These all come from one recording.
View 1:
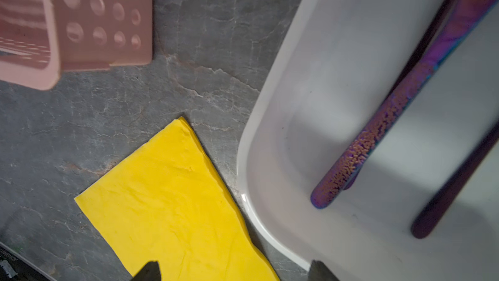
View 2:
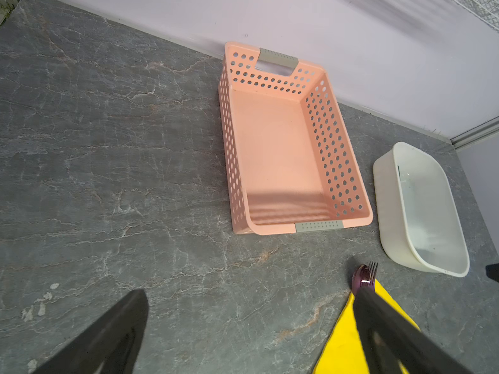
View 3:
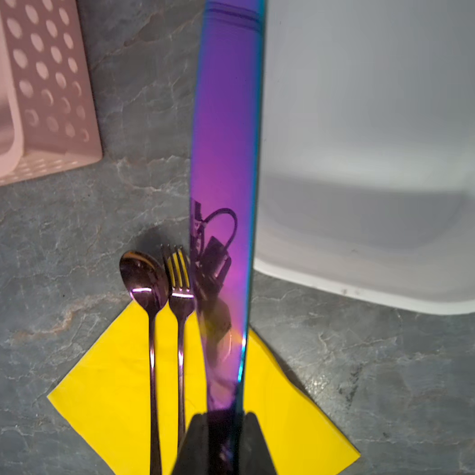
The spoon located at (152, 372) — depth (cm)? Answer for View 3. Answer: 25.9
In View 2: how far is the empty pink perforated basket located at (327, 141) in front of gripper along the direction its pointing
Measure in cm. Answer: 33.2
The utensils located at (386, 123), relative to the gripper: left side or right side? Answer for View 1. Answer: right
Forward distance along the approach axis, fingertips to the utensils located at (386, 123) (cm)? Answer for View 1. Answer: 6.0
